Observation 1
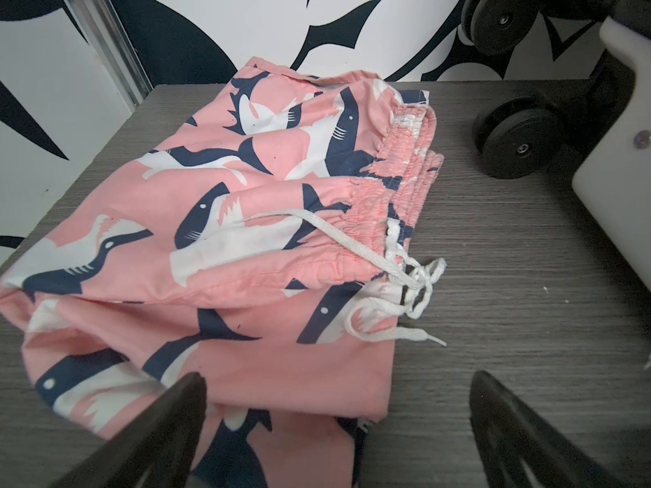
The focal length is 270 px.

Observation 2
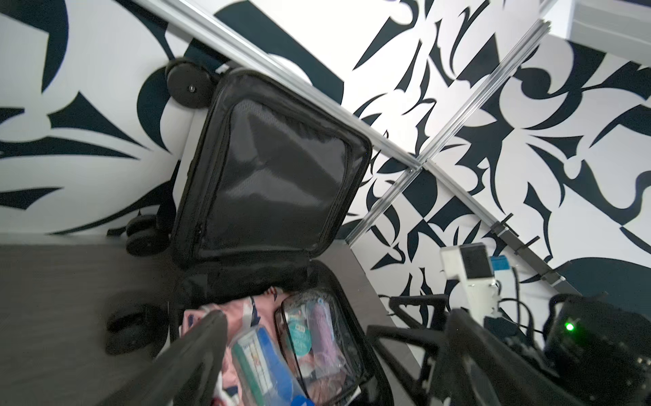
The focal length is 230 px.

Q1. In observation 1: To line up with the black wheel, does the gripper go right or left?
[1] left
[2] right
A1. 2

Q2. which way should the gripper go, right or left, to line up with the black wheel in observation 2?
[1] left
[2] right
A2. 1

